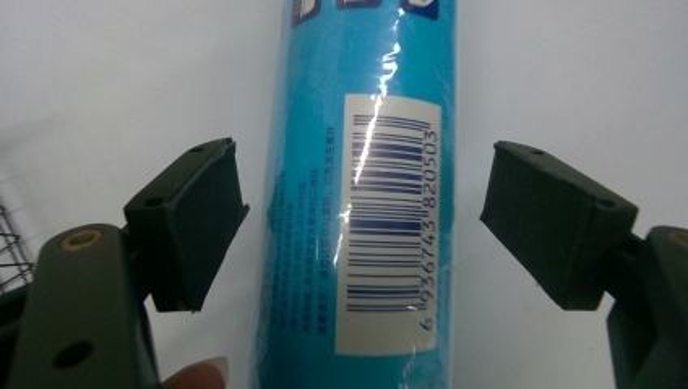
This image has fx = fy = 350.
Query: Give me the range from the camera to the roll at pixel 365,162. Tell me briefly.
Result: The depth is 8 cm.
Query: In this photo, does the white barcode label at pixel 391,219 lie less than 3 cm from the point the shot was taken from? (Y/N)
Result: N
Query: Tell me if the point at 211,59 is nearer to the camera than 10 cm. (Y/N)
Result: N
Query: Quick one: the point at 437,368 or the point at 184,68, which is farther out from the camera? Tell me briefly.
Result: The point at 184,68 is more distant.
